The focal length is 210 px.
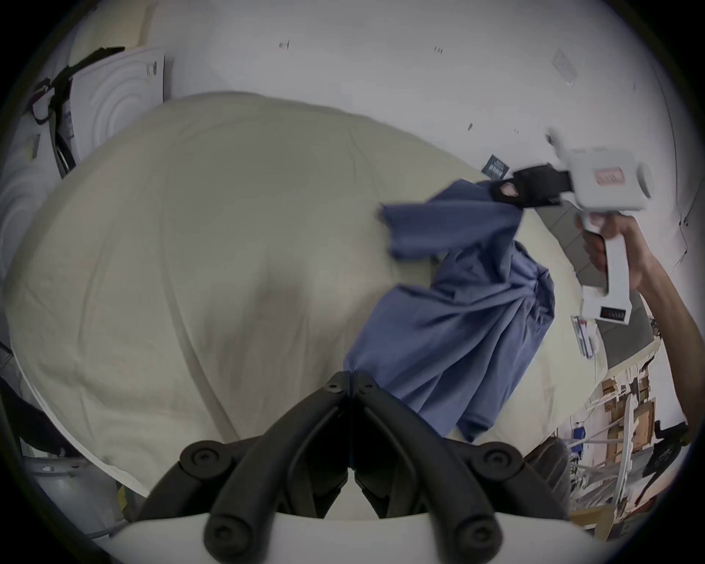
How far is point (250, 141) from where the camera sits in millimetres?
264

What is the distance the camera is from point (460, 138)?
0.840 meters

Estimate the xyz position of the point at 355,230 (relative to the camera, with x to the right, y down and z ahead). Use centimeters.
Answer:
(0.3, -6.3, 24.5)

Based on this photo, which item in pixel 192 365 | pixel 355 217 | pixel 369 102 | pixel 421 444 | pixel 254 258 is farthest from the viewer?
pixel 369 102

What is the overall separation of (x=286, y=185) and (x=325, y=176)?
0.220 feet

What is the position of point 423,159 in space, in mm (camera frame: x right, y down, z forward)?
(207, -361, 519)

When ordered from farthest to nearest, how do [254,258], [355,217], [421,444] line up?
[355,217]
[254,258]
[421,444]

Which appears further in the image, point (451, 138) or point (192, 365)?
point (451, 138)

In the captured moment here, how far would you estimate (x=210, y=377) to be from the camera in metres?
0.127

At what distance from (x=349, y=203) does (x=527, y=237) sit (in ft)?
2.460

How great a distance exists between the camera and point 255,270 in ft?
0.584

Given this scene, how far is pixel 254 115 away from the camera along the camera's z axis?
31.8 cm

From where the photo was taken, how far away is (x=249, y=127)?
0.940 feet

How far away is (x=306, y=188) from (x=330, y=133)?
0.228m

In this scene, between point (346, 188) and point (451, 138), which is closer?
point (346, 188)

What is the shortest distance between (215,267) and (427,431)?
0.645ft

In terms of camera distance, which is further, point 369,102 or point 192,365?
point 369,102

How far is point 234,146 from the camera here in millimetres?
247

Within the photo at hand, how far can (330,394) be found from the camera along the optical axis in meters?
0.082

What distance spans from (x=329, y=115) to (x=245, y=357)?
0.600m

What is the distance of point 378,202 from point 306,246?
0.145 m

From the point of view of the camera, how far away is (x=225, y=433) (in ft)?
0.366

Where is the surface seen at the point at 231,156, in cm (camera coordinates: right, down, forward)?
(-17.6, -18.4, 23.5)
